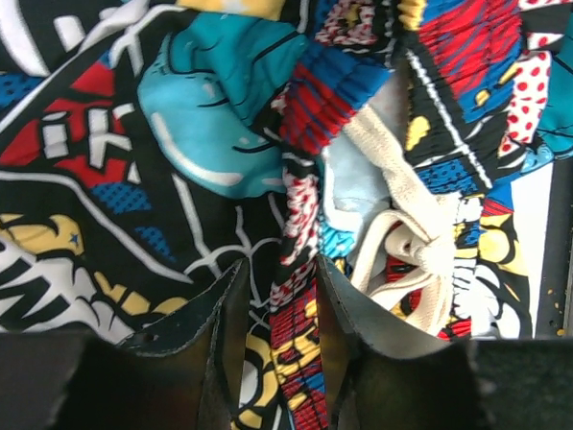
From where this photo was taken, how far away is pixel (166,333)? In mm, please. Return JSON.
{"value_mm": 77}
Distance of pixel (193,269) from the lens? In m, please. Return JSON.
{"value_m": 0.135}
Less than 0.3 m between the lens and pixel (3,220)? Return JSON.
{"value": true}
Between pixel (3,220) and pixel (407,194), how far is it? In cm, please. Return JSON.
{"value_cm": 14.5}
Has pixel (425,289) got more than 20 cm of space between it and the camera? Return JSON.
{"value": false}
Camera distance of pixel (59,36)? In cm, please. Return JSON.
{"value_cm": 11.1}
